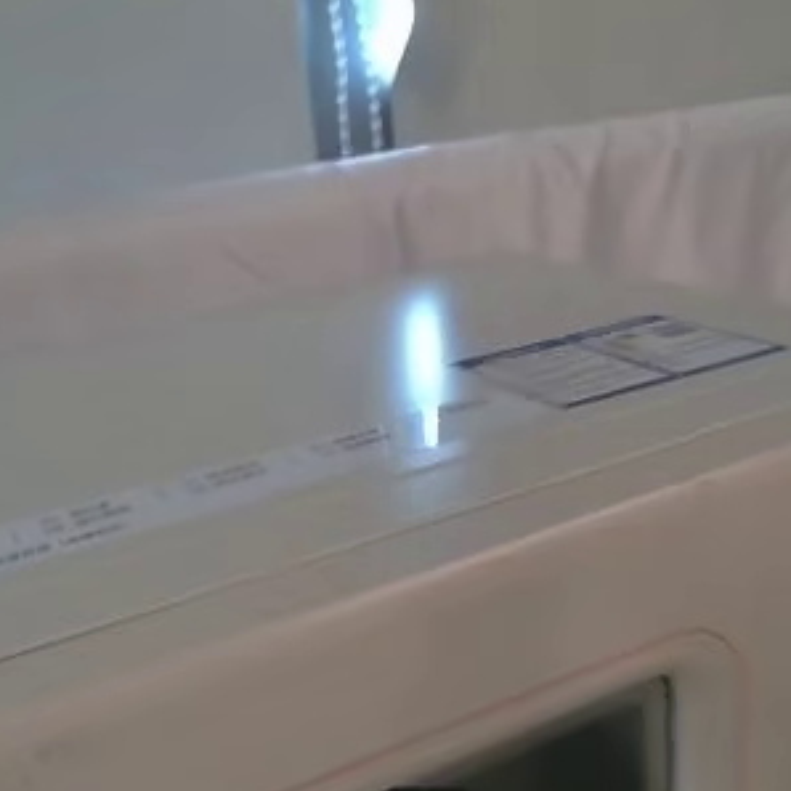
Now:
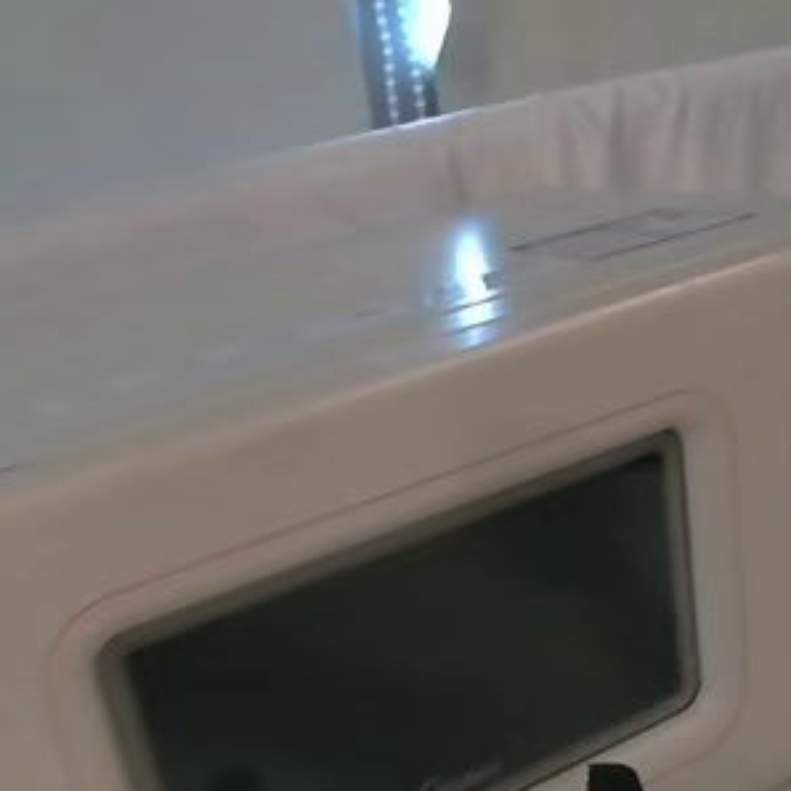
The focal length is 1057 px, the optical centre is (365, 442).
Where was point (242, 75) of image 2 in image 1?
[165, 78]
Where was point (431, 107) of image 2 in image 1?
[386, 130]
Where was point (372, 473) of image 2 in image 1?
[203, 786]
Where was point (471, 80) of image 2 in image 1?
[433, 100]
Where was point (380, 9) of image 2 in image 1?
[335, 13]
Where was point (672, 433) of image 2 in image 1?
[664, 681]
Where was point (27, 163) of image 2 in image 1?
out of view
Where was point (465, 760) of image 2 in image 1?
out of view
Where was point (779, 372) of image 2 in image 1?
out of view
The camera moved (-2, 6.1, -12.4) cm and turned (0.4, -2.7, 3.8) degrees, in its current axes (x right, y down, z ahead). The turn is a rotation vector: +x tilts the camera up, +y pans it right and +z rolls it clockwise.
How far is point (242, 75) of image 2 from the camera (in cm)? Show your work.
In image 1: (165, 78)
Lens distortion: small
Without the rotation = (165, 78) rotated by (-0.4, 2.7, -3.8) degrees = (193, 101)
Parallax in x = 193 - 242 = -49 px
Pixels from centre = 193 - 365 = -172 px
Depth = (focal length * move right - pixels from centre * move ahead) / parallax = (1057 * (-2) - (-172) * (-12.4)) / (-49) = (-2114 - 2132.8) / (-49) = -4246.8 / (-49) = 86.7 cm
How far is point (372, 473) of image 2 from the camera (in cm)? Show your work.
In image 1: (203, 786)
Lens distortion: small
Without the rotation = (203, 786) rotated by (-0.4, 2.7, -3.8) degrees = (277, 801)
Parallax in y = 801 - 473 = 328 px
Pixels from centre = 801 - 442 = 359 px
Depth = (focal length * move down - pixels from centre * move ahead) / parallax = (1057 * 6.1 - 359 * (-12.4)) / 328 = (6447.7 - (-4451.6)) / 328 = 10899.3 / 328 = 33.2 cm
